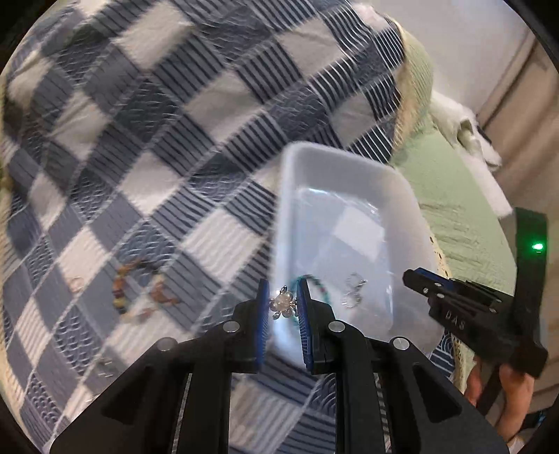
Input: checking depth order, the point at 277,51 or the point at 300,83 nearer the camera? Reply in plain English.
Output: That's the point at 277,51.
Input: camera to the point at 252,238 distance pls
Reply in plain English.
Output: It's about 27.4 centimeters away.
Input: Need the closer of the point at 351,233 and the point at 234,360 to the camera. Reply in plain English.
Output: The point at 234,360 is in front.
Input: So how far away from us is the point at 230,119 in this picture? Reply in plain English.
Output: Somewhere near 25.0 centimeters.
